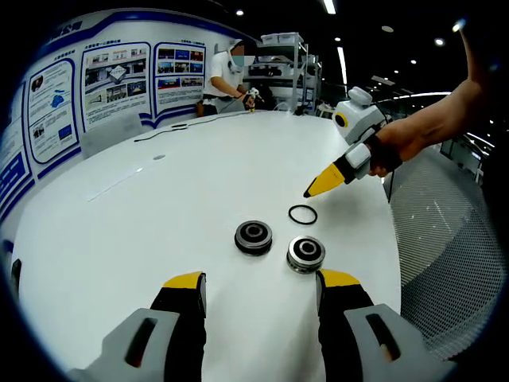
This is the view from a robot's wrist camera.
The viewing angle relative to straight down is 58 deg.
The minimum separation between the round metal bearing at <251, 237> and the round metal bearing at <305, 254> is 20 millimetres.
